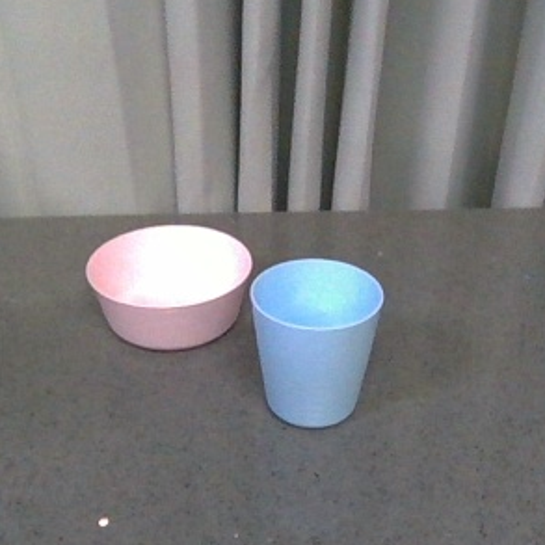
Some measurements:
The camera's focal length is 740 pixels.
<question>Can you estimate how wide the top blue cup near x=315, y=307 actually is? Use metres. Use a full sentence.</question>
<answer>The real width of the top blue cup near x=315, y=307 is roughly 0.065 metres.</answer>
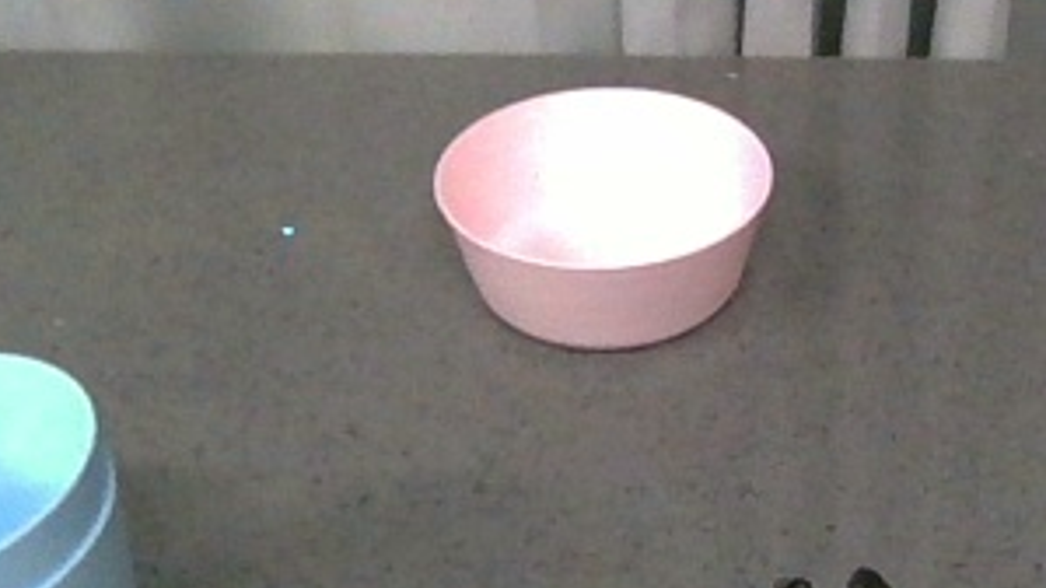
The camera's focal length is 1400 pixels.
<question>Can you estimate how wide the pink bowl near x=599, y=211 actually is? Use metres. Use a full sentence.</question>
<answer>The real width of the pink bowl near x=599, y=211 is roughly 0.112 metres.</answer>
